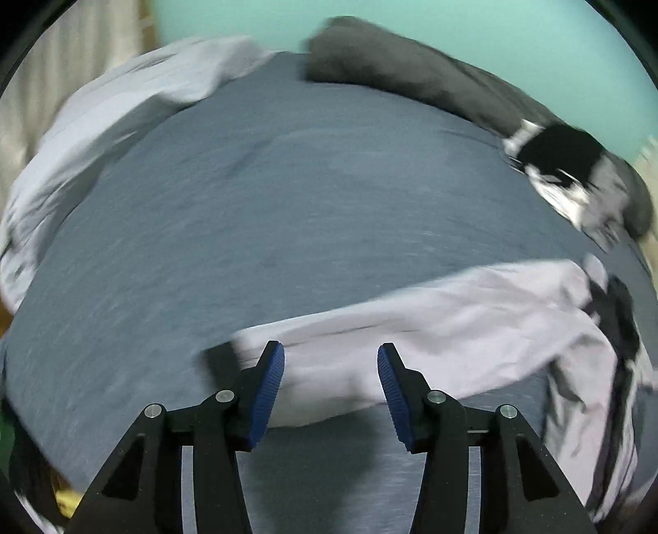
Query: Quick one: the point at (231,233) nearer the lens than the point at (481,156)?
Result: yes
Query: What's the distance to the point at (269,218) from the camera position?
Result: roughly 31 centimeters
Query: From where this photo was taken, how far away is the point at (300,208)?
Result: roughly 33 centimeters
